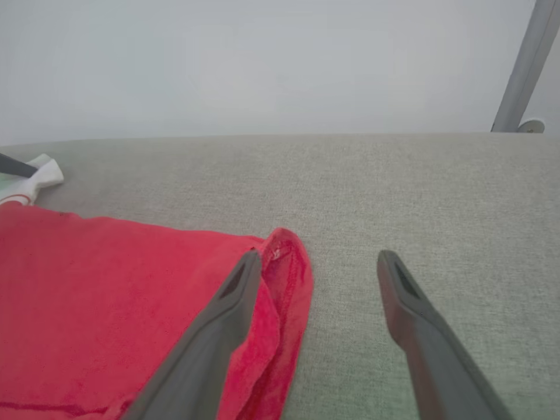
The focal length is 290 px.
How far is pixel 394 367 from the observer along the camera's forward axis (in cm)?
15.0

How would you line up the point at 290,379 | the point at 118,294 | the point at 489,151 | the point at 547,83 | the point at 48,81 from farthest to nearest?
the point at 48,81 → the point at 547,83 → the point at 489,151 → the point at 118,294 → the point at 290,379

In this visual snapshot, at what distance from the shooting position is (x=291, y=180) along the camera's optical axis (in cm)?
27.0

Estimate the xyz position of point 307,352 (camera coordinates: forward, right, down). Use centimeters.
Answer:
(16.3, 1.6, 8.1)

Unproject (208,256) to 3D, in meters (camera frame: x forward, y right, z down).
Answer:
(0.213, -0.050, 0.033)

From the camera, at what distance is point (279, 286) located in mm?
186

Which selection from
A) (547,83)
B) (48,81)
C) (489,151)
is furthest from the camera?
(48,81)

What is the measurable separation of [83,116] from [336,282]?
61.3 cm

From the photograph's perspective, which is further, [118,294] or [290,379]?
[118,294]

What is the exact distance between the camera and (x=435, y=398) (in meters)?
0.057

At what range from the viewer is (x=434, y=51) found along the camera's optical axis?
387mm

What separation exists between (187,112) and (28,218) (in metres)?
0.326

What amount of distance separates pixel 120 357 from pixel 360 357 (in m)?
0.139

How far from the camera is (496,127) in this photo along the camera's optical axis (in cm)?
46.2

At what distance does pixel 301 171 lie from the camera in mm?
277

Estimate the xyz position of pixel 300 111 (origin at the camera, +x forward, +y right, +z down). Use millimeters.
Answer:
(494, 37, -170)

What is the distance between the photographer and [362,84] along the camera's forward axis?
442mm

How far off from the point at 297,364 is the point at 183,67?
1.561 ft

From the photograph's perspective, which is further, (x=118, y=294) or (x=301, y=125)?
(x=301, y=125)

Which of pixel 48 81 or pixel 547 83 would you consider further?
pixel 48 81

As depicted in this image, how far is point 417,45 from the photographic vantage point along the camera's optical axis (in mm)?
386

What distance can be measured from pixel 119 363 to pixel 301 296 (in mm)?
111

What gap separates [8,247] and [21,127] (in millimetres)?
525
